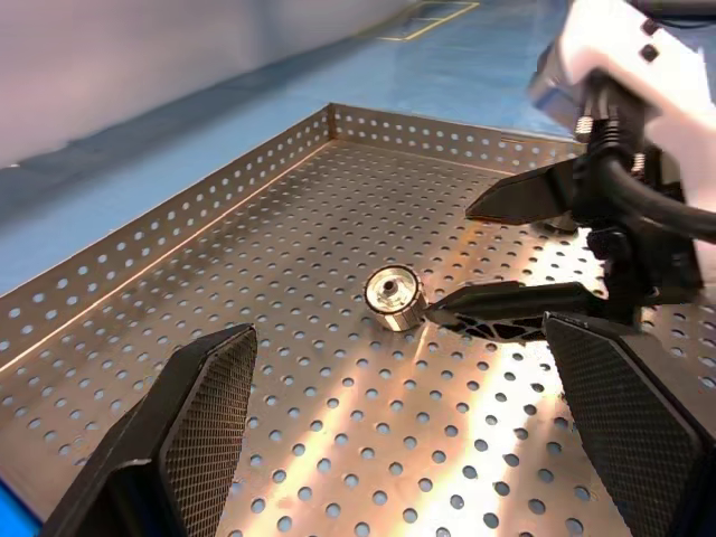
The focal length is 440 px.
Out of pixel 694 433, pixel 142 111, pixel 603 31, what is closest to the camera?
pixel 694 433

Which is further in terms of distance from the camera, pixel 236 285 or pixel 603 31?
pixel 236 285

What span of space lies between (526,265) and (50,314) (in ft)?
1.050

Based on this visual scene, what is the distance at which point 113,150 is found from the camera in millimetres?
504

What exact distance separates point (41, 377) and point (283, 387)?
0.147m

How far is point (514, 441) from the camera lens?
0.697 feet

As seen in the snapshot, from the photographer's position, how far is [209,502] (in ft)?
0.240

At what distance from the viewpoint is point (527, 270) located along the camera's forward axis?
303mm

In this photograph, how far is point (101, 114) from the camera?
53.8 cm

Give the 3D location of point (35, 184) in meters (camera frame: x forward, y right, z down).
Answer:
(0.453, -0.337, -0.090)

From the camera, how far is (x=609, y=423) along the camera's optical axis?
0.257ft

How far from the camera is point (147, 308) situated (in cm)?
30.0

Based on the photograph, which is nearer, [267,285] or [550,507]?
[550,507]

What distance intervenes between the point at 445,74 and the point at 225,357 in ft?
2.199

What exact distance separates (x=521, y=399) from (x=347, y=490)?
0.100 m

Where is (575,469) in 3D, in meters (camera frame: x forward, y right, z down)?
(0.200, 0.099, 0.092)

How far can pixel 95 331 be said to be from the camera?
285 mm

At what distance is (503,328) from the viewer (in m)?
0.212

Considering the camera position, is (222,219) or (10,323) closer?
(10,323)

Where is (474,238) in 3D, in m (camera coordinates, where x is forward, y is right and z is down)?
(0.335, 0.088, -0.024)

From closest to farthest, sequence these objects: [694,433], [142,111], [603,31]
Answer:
1. [694,433]
2. [603,31]
3. [142,111]

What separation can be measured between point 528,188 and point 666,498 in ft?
0.634
